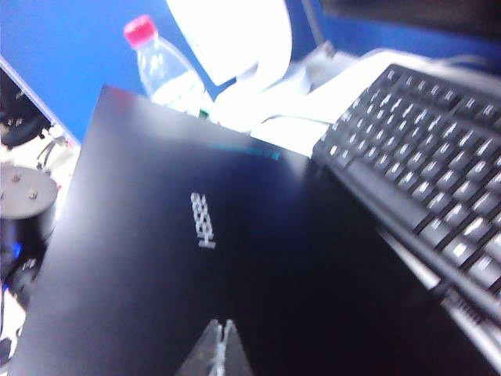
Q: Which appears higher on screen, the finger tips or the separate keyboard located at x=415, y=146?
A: The separate keyboard located at x=415, y=146 is higher in the picture.
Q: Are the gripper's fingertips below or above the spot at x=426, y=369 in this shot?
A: In the shot, the gripper's fingertips are above the spot at x=426, y=369.
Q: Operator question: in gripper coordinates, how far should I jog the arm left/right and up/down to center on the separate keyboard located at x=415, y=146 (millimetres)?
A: You'd move 156mm right and 63mm down.
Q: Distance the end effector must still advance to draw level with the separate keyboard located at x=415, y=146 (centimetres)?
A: About 24.9cm.
